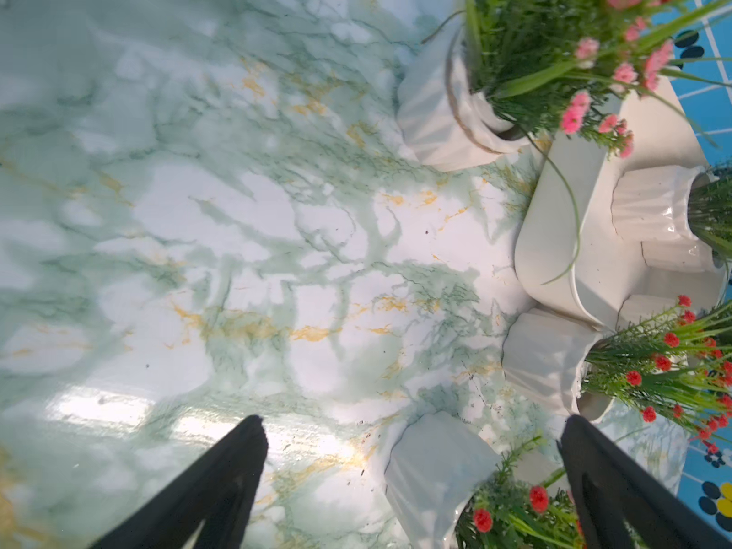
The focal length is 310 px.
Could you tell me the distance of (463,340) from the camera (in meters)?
0.300

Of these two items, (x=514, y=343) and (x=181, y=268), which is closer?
(x=181, y=268)

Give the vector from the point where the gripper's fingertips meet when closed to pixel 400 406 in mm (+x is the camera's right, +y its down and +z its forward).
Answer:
(20, 64, 182)

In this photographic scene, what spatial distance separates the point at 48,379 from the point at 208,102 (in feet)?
0.544

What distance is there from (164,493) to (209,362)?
15.7cm

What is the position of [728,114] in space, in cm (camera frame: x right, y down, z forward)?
(55.3, -22.9, 38.5)

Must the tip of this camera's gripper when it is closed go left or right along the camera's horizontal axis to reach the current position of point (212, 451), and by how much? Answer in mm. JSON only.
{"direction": "left", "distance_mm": 50}

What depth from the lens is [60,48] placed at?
0.173 metres

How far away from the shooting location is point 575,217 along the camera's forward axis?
0.244 meters

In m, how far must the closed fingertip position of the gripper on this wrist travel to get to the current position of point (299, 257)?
0.157

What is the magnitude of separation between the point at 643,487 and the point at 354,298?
202mm

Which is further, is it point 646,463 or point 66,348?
point 646,463

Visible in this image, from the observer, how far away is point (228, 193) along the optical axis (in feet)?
0.684

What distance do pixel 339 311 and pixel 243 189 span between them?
105mm

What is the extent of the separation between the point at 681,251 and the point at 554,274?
30.1 cm

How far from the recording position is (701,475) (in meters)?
0.558

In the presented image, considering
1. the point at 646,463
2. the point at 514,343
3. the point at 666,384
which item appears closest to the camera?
the point at 666,384

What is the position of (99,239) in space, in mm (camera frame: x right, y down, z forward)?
(-144, -19, 189)

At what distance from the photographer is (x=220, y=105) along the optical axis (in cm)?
20.1

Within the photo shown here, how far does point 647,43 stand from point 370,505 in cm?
34.6

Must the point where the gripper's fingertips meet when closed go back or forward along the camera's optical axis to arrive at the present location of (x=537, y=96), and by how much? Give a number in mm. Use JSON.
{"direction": "forward", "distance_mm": 48}

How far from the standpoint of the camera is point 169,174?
0.196 meters

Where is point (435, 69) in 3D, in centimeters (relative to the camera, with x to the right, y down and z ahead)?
(4.6, -12.6, 19.0)

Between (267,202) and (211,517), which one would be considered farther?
(267,202)

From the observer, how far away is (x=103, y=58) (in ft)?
0.589

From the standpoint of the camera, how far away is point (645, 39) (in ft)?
0.382

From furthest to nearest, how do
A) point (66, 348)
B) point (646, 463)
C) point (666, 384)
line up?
1. point (646, 463)
2. point (666, 384)
3. point (66, 348)
